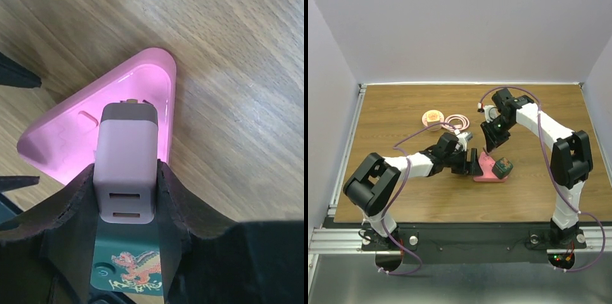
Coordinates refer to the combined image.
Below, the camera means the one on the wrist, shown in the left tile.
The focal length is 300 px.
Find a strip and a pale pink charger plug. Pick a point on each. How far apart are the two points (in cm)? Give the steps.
Strip: at (65, 141), depth ≈ 21.8 cm
Pale pink charger plug: at (127, 165), depth ≈ 12.2 cm
Difference across the image ≈ 4.9 cm
Depth difference = 21.8 − 12.2 = 9.6 cm
Total distance = √(difference across the image² + depth difference²) = √(4.9² + 9.6²) = 10.8 cm
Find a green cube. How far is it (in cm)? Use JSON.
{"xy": [125, 271], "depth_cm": 19.0}
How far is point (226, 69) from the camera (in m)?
0.192
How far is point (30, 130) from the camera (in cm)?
22.0
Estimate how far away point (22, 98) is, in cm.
27.3
